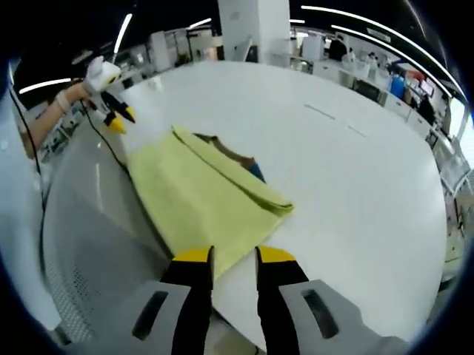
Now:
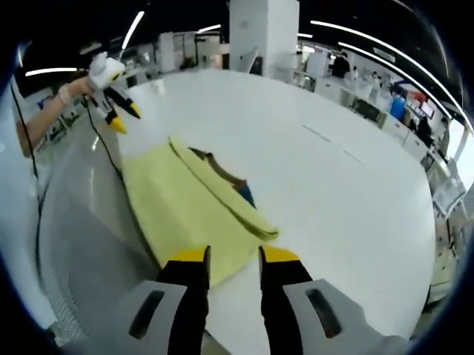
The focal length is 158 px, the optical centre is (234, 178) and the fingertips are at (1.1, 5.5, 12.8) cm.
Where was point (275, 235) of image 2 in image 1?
[290, 208]
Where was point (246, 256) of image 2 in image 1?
[261, 232]
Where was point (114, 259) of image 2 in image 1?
[124, 251]
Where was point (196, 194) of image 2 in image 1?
[204, 176]
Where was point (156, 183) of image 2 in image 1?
[163, 171]
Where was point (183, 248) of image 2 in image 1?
[190, 242]
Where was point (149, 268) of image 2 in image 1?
[161, 256]
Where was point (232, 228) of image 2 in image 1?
[244, 206]
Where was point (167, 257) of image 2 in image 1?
[179, 242]
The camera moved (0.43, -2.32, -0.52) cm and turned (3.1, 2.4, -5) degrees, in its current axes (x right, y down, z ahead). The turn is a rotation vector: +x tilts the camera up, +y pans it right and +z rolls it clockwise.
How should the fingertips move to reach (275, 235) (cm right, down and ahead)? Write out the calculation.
Match in image 1: (290, 208)
Lens distortion: too large to triangulate
Depth by eye ≈ 22.7 cm
Right of the camera ≈ 6.5 cm
Down from the camera ≈ 8.9 cm
Offset = (right, down, depth) − fingertips = (6.5, 8.9, 22.7) − (1.1, 5.5, 12.8) = (5.4, 3.4, 9.9) cm
Between the fingers? no
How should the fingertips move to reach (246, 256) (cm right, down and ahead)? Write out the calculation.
Match in image 1: (261, 232)
Lens distortion: too large to triangulate
Depth by eye ≈ 20.9 cm
Right of the camera ≈ 1.7 cm
Down from the camera ≈ 11.3 cm
Offset = (right, down, depth) − fingertips = (1.7, 11.3, 20.9) − (1.1, 5.5, 12.8) = (0.6, 5.8, 8.1) cm
Between the fingers? no
